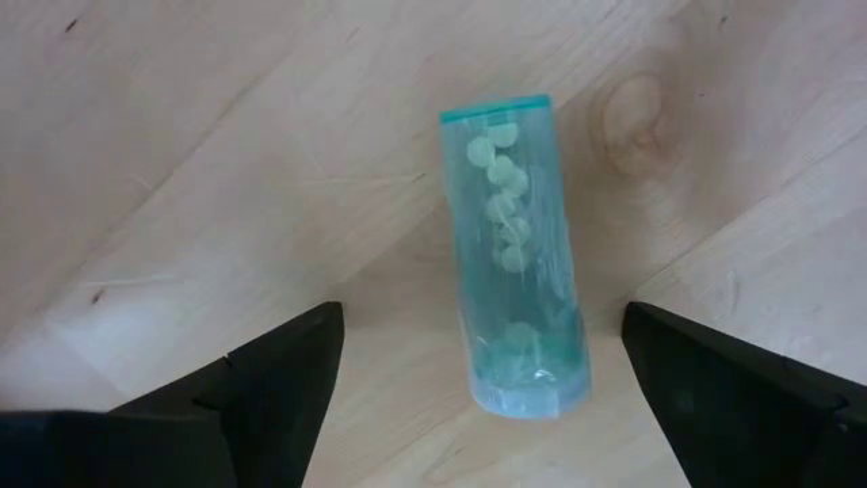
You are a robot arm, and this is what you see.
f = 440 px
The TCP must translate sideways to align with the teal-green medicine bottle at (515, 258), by 6 mm to the right.
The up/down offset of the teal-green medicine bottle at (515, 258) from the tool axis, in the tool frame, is 22 mm up.
